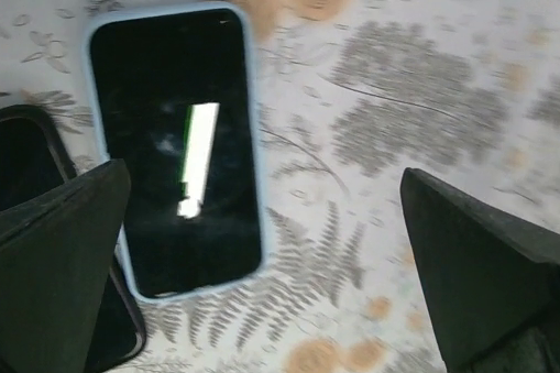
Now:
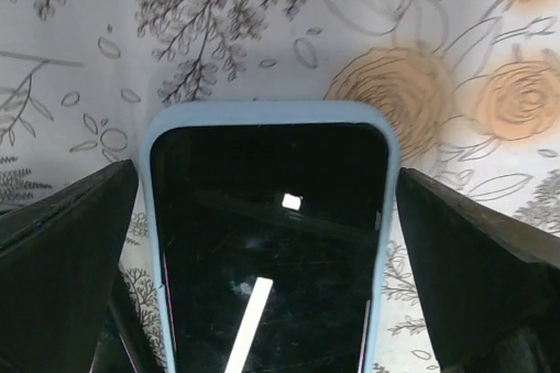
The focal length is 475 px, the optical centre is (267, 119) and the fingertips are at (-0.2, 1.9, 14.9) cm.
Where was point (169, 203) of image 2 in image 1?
[105, 83]
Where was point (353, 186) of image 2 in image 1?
[227, 56]
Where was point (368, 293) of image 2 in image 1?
[248, 137]
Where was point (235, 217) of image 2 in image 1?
[153, 87]
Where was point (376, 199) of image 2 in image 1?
[240, 64]
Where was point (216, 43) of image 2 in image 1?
out of view
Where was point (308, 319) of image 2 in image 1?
[213, 164]
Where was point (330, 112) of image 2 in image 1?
[204, 6]
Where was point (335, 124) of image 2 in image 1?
[207, 11]
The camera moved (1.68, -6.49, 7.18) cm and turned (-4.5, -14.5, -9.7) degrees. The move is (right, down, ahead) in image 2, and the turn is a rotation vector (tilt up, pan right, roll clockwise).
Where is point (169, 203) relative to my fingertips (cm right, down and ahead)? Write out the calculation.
Match in image 1: (105, 83)
Lens distortion: small
Corrected for the turn = (105, 83) rotated by (4.5, 14.5, 9.7) degrees = (241, 32)
Parallax in y = 32 - 203 = -171 px
Pixels from centre = 32 - 119 = -87 px
Depth = (focal length * move down - pixels from centre * move ahead) / parallax = (475 * (-6.49) - (-87) * 7.18) / (-171) = (-3082.75 - (-624.66)) / (-171) = -2458.09 / (-171) = 14.4 cm
Right of the camera = (x - centre x) * depth / focal length = (169 - 267) * 14.4 / 475 = -3.0 cm
Down from the camera = (y - centre y) * depth / focal length = (203 - 119) * 14.4 / 475 = 2.5 cm
From the fingertips = (right, down, depth) - fingertips = (-3.0, 2.5, 14.4) - (-0.2, 1.9, 14.9) = (-2.8, 0.6, -0.5) cm
Would the fingertips close on that exact spot? maybe
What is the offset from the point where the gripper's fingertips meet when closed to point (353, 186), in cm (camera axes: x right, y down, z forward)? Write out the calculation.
Match in image 1: (227, 56)
Lens distortion: small
Corrected for the turn = (227, 56) rotated by (4.5, 14.5, 9.7) degrees = (363, 21)
Parallax in y = 21 - 186 = -165 px
Pixels from centre = 21 - 119 = -98 px
Depth = (focal length * move down - pixels from centre * move ahead) / parallax = (475 * (-6.49) - (-98) * 7.18) / (-165) = (-3082.75 - (-703.64)) / (-165) = -2379.11 / (-165) = 14.4 cm
Right of the camera = (x - centre x) * depth / focal length = (353 - 267) * 14.4 / 475 = 2.6 cm
Down from the camera = (y - centre y) * depth / focal length = (186 - 119) * 14.4 / 475 = 2.0 cm
From the fingertips = (right, down, depth) - fingertips = (2.6, 2.0, 14.4) - (-0.2, 1.9, 14.9) = (2.8, 0.1, -0.5) cm
Would the fingertips close on that exact spot? maybe
